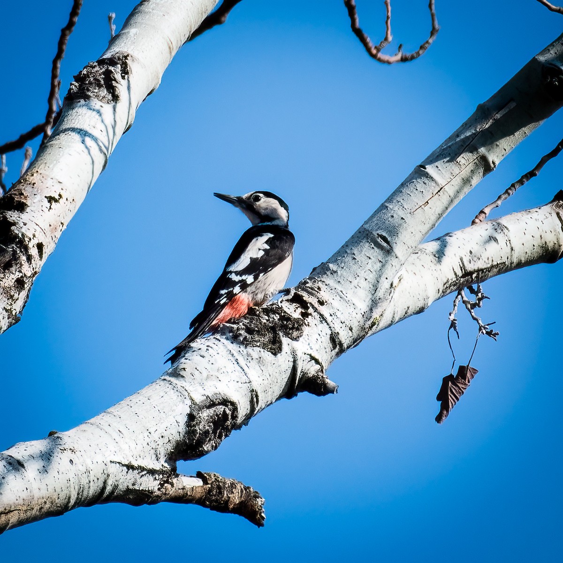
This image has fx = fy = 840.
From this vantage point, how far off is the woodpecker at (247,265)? 70.1 centimetres
